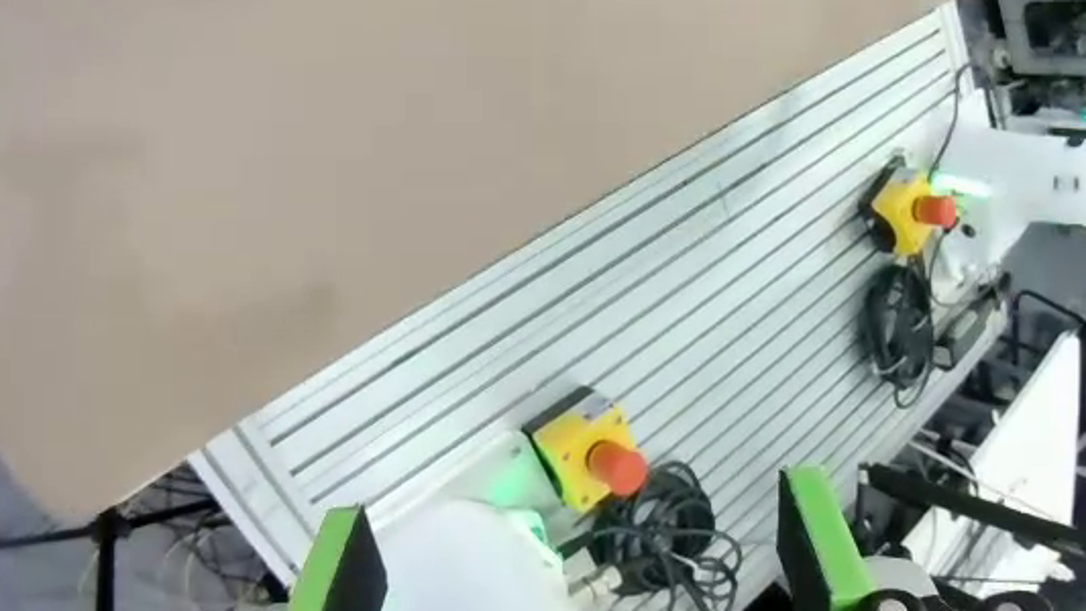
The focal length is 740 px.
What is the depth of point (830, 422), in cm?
88.9
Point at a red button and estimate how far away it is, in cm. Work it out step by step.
Pixel: (612, 463)
Edges: (590, 455), (642, 481)
Size in pixels = sqrt((642 - 590)^2 + (481 - 455)^2) = 58 px
Physical size ≈ 4.9 cm
Distance from the camera = focal length * physical size / size in pixels = 740 * 4.9 / 58 = 62.5 cm
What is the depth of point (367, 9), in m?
0.369
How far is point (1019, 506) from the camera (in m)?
1.091
